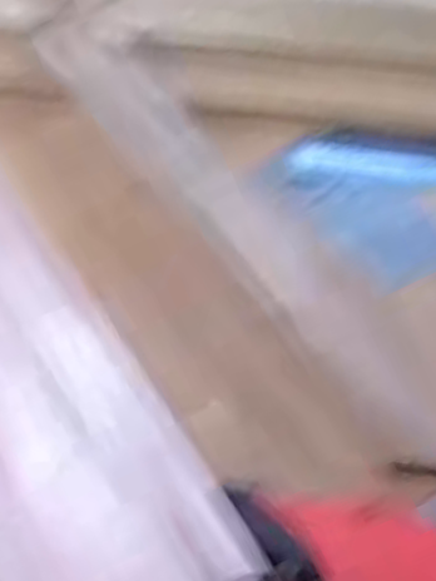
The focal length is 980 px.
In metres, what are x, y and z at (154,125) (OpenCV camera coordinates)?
(-0.037, -0.095, 0.592)

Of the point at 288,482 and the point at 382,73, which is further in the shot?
the point at 382,73

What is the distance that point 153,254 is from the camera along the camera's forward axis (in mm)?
594

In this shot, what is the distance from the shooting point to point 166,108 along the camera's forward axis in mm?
593

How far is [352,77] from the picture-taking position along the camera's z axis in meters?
0.64

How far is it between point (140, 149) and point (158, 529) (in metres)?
0.23

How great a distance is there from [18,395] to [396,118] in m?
0.30

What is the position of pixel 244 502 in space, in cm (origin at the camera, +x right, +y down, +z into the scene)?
(1.3, 10.4, 47.2)

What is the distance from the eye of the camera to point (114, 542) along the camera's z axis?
0.47 meters

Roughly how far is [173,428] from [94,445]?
41 mm

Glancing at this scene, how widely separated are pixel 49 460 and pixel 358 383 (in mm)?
172

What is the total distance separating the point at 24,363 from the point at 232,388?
0.12 m

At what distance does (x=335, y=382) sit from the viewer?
53.4cm

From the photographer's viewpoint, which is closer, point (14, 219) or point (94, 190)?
point (14, 219)

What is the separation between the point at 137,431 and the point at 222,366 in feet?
0.25

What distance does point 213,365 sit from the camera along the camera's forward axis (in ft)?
1.79

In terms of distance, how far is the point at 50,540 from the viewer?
1.530 ft

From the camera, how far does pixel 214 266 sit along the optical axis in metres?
0.55

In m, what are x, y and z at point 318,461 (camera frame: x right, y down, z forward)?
(0.055, 0.094, 0.531)

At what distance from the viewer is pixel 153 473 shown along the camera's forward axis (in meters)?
0.48

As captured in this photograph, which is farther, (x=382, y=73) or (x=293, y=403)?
(x=382, y=73)
